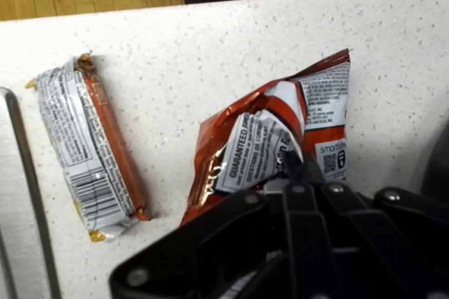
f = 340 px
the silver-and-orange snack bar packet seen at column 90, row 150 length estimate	11.6 cm
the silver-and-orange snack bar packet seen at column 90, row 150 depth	21.0 cm
